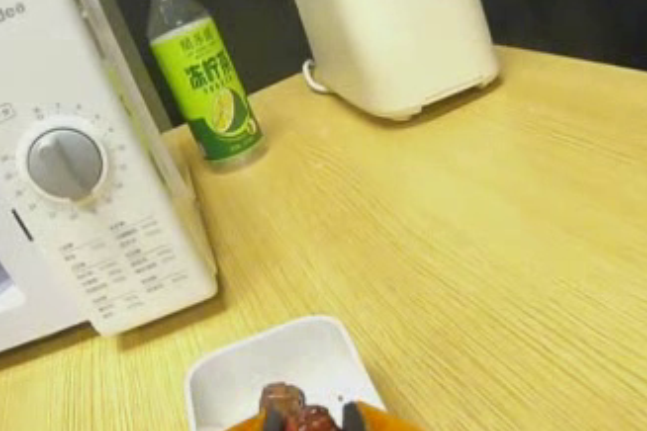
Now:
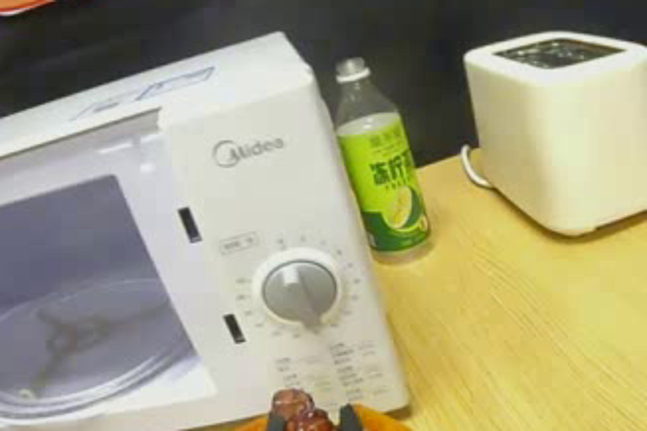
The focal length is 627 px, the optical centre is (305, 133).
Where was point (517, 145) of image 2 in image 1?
[334, 35]
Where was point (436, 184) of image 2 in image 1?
[277, 98]
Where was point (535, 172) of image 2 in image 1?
[353, 59]
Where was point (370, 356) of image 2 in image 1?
[158, 236]
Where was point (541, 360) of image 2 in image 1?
[361, 240]
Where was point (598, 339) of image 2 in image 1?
[422, 212]
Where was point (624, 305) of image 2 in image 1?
[452, 178]
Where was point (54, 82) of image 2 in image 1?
out of view
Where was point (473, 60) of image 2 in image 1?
out of view
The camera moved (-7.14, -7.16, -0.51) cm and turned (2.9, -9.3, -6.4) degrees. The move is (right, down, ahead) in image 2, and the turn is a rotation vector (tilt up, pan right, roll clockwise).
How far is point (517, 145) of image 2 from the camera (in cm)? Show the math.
Same point in image 1: (334, 35)
Lens distortion: too large to triangulate
Depth by eye ~ 55.3 cm
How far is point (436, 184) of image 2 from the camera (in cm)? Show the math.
Same point in image 1: (277, 98)
Lens distortion: too large to triangulate
Depth by eye ~ 73.2 cm
